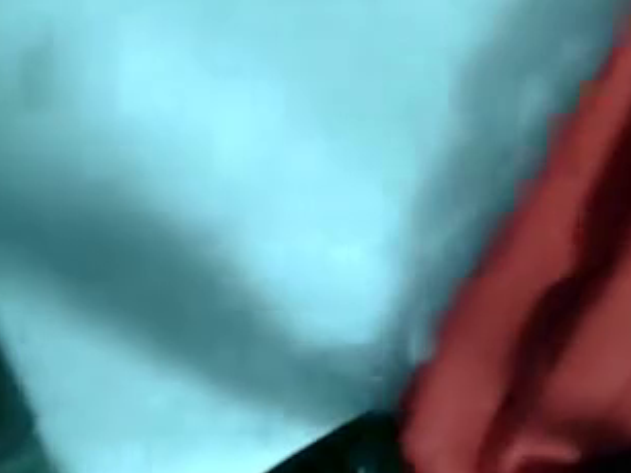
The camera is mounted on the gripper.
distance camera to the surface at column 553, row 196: 10 centimetres.
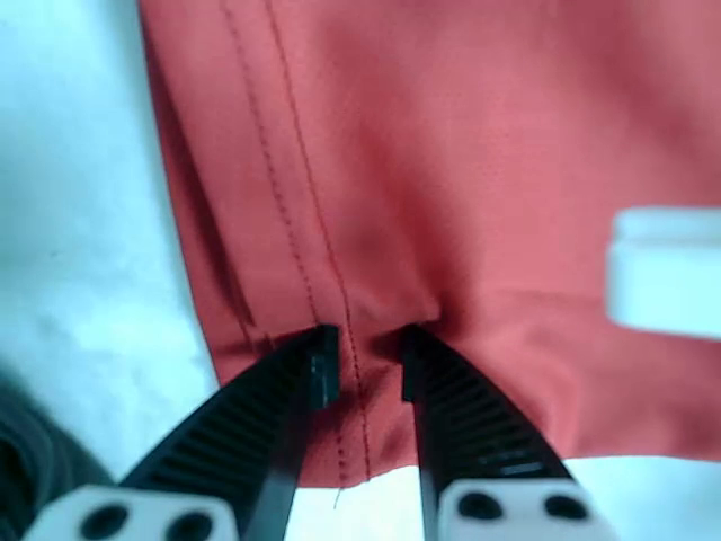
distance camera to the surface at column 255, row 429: 9 centimetres.
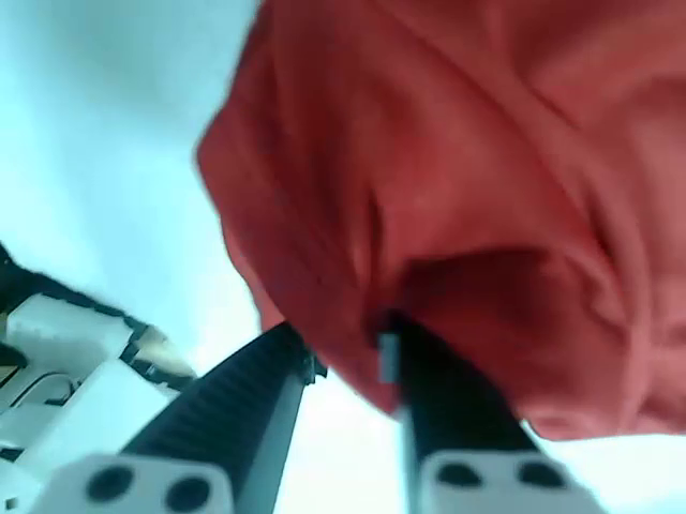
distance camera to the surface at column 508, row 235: 13 centimetres.
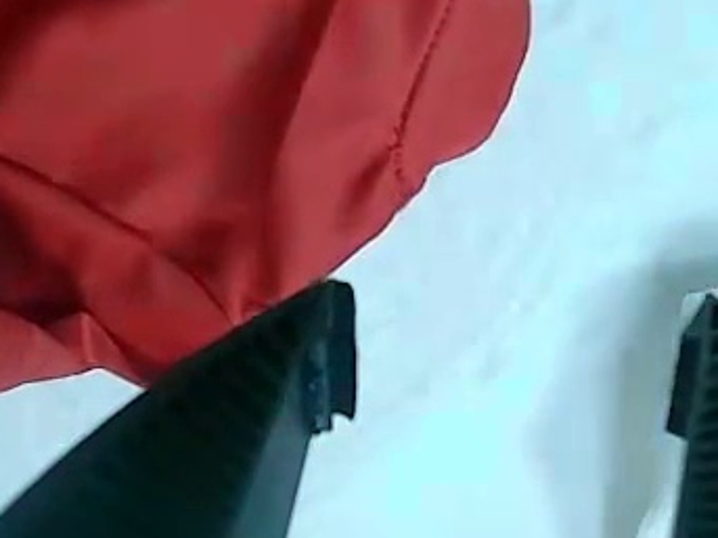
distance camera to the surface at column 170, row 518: 9 centimetres.
